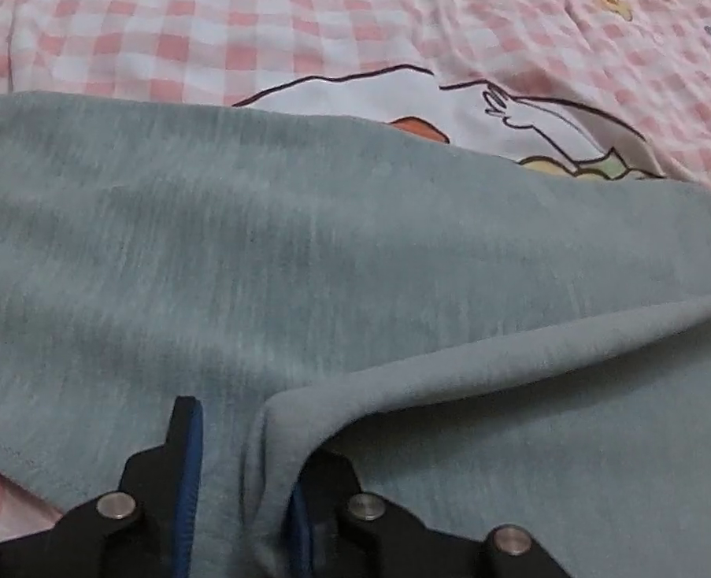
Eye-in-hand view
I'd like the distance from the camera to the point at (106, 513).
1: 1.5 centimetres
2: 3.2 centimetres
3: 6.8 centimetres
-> 3: 6.8 centimetres
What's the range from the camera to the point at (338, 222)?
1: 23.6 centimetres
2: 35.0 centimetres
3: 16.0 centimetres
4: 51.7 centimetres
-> 3: 16.0 centimetres
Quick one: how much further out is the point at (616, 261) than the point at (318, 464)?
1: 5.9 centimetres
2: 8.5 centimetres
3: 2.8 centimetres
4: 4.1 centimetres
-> 2: 8.5 centimetres
